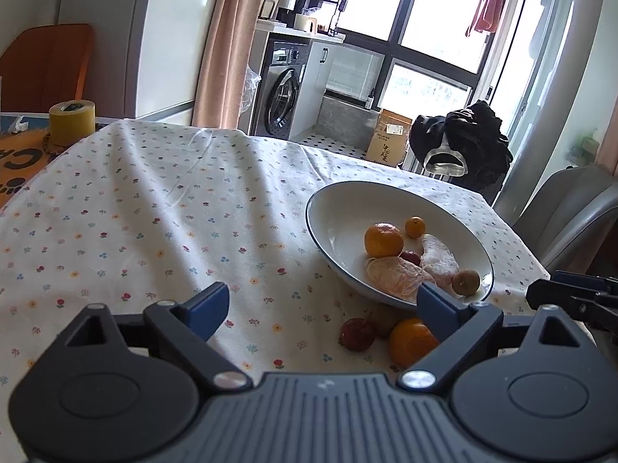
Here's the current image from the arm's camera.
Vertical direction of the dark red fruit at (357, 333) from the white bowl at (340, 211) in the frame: down
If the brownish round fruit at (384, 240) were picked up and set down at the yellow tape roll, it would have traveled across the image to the left.
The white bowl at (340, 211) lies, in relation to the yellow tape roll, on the right side of it in the image.
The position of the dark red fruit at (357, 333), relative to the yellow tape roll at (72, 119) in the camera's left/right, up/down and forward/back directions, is 38.5cm to the right, 22.0cm down and 12.0cm back.
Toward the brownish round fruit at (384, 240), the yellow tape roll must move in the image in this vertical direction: down.
